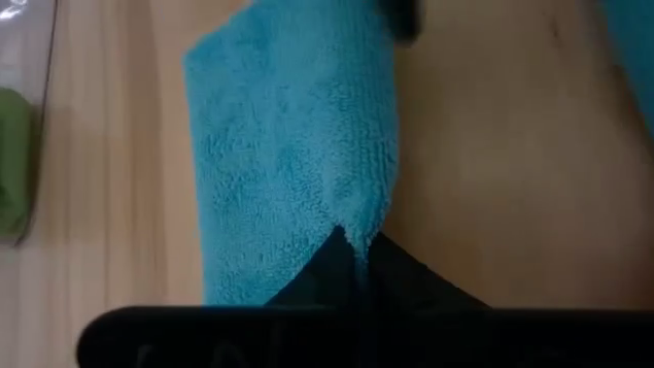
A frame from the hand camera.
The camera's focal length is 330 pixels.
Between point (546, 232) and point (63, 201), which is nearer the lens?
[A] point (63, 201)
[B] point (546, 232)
[B] point (546, 232)
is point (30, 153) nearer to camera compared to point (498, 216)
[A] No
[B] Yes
[A] No
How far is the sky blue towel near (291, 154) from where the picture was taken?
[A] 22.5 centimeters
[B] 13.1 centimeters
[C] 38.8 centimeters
[B] 13.1 centimeters
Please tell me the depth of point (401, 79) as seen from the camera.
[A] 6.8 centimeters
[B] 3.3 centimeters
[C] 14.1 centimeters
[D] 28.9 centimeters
[C] 14.1 centimeters
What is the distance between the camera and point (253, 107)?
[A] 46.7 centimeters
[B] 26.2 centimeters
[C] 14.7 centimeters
[C] 14.7 centimeters
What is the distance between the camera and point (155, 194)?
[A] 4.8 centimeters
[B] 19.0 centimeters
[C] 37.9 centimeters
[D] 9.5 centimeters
[B] 19.0 centimeters
